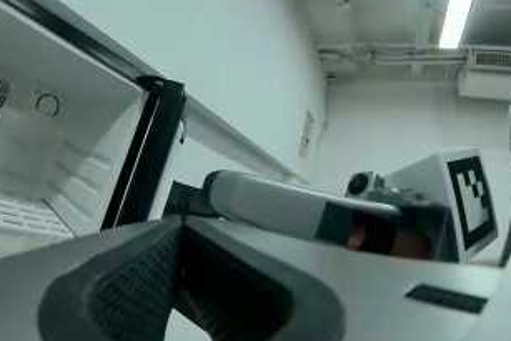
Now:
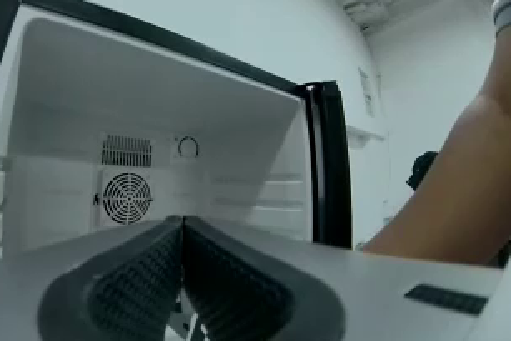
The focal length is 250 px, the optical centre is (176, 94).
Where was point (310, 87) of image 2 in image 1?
[159, 82]
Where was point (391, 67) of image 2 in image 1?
[341, 122]
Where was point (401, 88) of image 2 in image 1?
[342, 144]
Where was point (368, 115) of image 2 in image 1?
[299, 156]
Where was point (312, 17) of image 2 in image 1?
[279, 45]
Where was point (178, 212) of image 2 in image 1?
[14, 158]
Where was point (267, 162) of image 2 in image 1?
[96, 139]
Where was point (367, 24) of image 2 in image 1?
[334, 74]
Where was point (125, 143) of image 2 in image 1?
out of view
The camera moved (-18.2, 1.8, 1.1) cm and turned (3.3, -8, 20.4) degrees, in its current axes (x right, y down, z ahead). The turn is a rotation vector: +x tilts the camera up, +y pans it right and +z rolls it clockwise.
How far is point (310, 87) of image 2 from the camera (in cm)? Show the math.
Same point in image 1: (159, 82)
Lens distortion: too large to triangulate
Depth by eye ≈ 36.0 cm
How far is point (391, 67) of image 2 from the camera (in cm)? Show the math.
Same point in image 1: (341, 122)
Lens distortion: too large to triangulate
Depth by eye ≈ 284.7 cm
